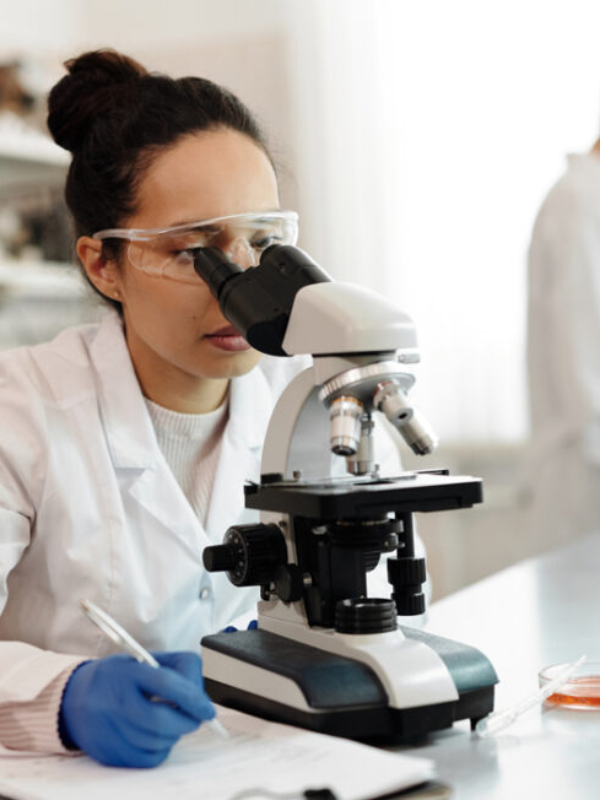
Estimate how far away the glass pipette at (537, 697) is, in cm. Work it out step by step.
Edge pixels: (478, 737), (585, 654)
True span ≈ 11.8 cm
Span in the image = √((585 - 478)² + (737 - 654)²) = 135 px
Focal length ≈ 1170 px
Distance from the camera = focal length · true span / span in the image = 1170 · 11.8 / 135 = 102.3 cm
